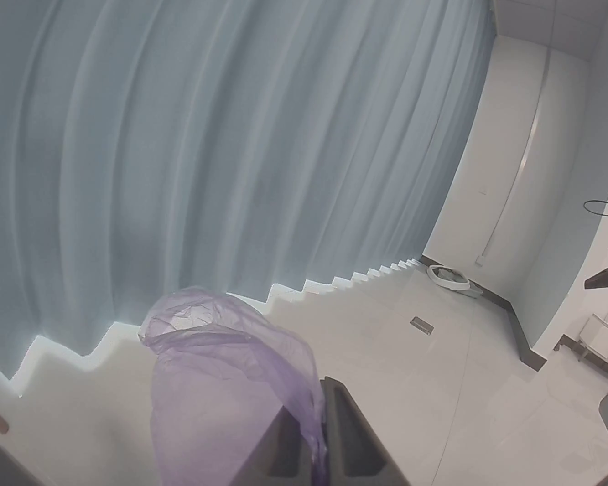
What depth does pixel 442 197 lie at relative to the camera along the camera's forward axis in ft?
5.908

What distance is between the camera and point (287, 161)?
65.1 centimetres

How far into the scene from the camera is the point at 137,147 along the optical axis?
0.382 metres

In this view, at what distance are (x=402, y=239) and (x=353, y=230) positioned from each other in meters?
0.656

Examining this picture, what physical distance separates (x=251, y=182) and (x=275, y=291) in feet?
1.576

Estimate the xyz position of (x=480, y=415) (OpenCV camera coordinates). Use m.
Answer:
(0.597, 0.573, 0.547)

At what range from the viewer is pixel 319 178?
80.5cm

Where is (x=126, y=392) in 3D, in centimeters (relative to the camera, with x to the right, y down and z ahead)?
(-38.1, 30.6, 37.0)

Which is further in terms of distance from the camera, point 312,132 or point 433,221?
point 433,221

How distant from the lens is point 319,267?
1.026 metres

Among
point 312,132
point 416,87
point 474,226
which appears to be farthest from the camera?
point 474,226

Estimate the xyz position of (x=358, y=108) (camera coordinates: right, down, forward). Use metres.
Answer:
(0.182, -0.464, 0.745)

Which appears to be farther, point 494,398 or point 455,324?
point 455,324

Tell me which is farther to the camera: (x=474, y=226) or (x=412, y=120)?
(x=474, y=226)

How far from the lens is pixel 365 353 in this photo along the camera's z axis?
0.729 metres

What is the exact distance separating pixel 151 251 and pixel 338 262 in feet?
2.712

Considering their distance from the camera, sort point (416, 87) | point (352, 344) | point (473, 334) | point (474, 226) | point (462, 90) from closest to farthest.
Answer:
point (352, 344)
point (416, 87)
point (473, 334)
point (462, 90)
point (474, 226)

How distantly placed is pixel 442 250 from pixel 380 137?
165.2cm

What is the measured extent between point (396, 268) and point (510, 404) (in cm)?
124.4

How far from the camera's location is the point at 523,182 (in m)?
1.633

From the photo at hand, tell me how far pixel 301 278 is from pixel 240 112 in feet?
2.076

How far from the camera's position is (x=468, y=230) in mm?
1957

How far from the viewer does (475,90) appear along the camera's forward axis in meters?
1.542
